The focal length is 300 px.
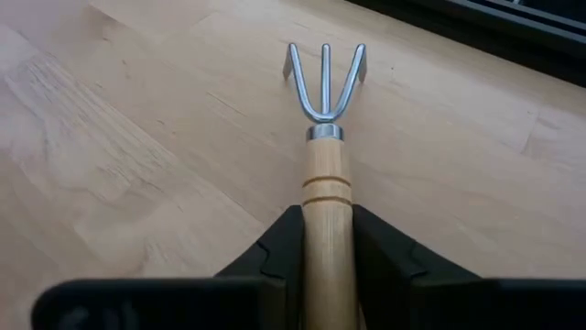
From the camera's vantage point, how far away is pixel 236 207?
0.104m

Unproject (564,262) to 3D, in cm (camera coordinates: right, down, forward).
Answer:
(9.0, 3.2, 9.8)

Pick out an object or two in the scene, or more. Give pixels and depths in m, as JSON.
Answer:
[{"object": "wooden-handled fork", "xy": [327, 137], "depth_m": 0.108}]

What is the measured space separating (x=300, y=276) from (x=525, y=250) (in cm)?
7.9

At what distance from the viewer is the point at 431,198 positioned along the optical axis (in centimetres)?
10.9

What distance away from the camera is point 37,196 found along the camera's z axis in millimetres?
104

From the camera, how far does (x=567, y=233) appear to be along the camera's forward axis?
104mm

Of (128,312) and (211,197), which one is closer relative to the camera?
(128,312)

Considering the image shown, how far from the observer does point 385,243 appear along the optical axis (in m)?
0.074

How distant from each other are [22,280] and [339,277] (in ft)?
0.313

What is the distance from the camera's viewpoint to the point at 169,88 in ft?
0.441

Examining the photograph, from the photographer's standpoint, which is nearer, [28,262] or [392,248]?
[392,248]

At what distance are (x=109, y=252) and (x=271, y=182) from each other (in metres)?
0.057

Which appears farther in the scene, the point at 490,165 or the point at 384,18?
the point at 384,18

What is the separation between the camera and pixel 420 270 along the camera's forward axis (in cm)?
6.0

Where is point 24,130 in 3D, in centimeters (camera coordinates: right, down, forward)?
(-10.9, -1.4, 11.8)

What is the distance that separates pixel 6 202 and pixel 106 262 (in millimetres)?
45

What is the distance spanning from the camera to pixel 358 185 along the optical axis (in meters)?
0.111
